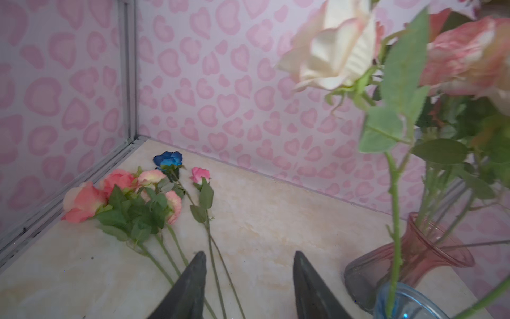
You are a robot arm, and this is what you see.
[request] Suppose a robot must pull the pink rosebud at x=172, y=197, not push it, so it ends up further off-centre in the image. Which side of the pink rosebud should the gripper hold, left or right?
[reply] left
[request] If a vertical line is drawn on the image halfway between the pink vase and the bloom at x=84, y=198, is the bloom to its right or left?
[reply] left
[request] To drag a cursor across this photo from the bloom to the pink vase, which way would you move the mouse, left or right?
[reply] right
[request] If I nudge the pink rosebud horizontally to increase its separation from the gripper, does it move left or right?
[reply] left
